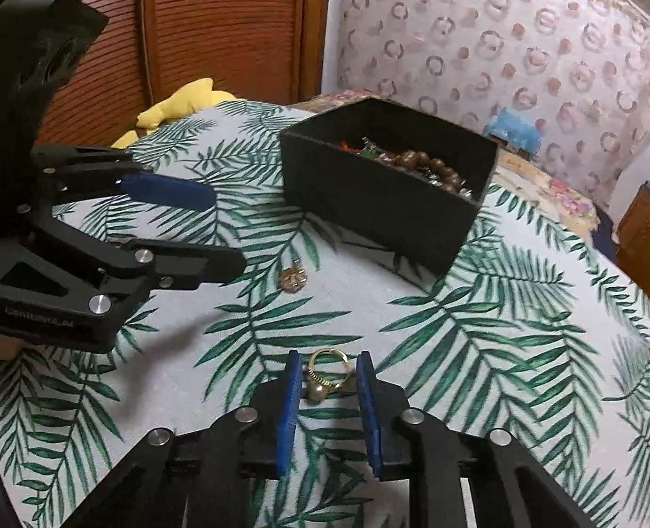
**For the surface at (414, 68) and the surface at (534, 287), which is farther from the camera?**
The surface at (414, 68).

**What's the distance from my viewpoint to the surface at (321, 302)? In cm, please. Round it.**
15 centimetres.

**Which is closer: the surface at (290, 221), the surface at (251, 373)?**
The surface at (251, 373).

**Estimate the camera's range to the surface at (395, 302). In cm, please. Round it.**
15 centimetres.

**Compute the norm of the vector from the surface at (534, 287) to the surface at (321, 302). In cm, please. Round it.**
15 centimetres.

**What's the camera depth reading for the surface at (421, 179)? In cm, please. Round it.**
14 centimetres.

